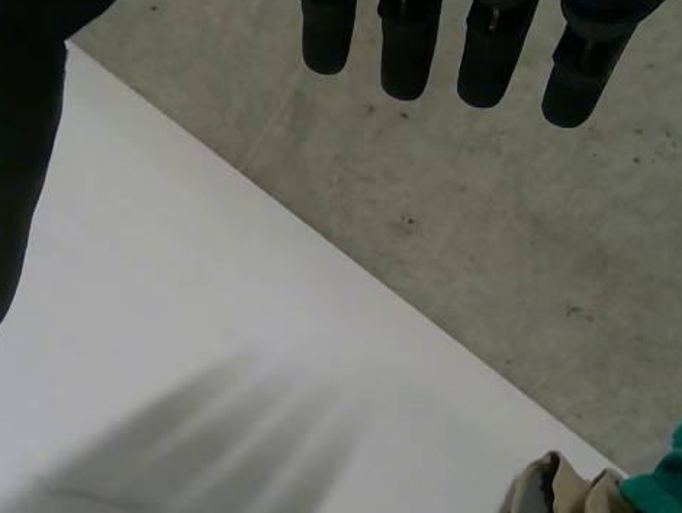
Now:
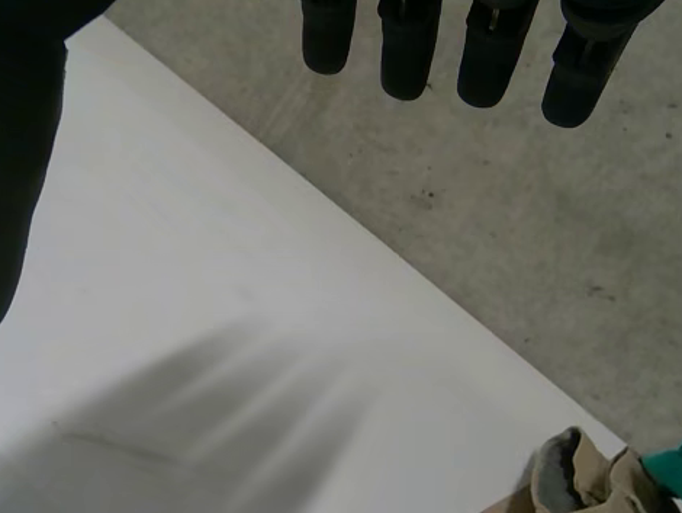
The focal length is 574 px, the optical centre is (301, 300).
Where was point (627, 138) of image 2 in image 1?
[597, 164]
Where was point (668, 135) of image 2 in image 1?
[635, 160]
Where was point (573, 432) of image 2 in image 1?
[553, 456]
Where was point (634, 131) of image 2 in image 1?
[604, 157]
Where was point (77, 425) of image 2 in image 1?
[62, 480]
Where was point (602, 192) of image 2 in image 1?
[576, 216]
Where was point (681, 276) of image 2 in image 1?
[655, 296]
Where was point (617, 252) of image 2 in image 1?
[593, 273]
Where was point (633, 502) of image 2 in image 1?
out of view
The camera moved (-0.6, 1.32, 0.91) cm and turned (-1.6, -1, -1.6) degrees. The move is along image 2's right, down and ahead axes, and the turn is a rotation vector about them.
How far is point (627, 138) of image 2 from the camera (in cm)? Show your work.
Same point in image 1: (597, 164)
Lens distortion: small
With the camera's turn undone = (597, 164) rotated by (1.6, 1, 1.6) degrees = (616, 154)
Disparity in y = 154 - 138 = 16 px
Pixels from centre = 154 - 300 = -146 px
Depth = (focal length * move down - pixels from centre * move ahead) / disparity = (574 * 1.32 - (-146) * 0.91) / 16 = (757.68 - (-132.86)) / 16 = 890.54 / 16 = 55.7 cm
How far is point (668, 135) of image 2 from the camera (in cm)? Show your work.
Same point in image 1: (635, 160)
Lens distortion: small
With the camera's turn undone = (635, 160) rotated by (1.6, 1, 1.6) degrees = (655, 151)
Disparity in y = 151 - 135 = 16 px
Pixels from centre = 151 - 300 = -149 px
Depth = (focal length * move down - pixels from centre * move ahead) / disparity = (574 * 1.32 - (-149) * 0.91) / 16 = (757.68 - (-135.59)) / 16 = 893.27 / 16 = 55.8 cm
